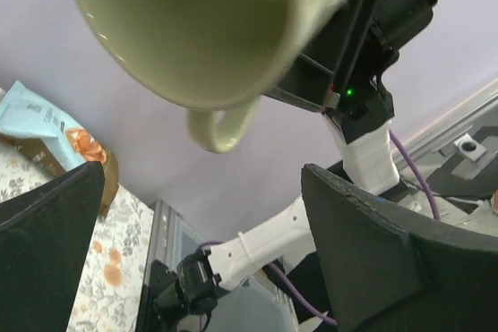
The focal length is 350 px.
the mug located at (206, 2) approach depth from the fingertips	0.06 m
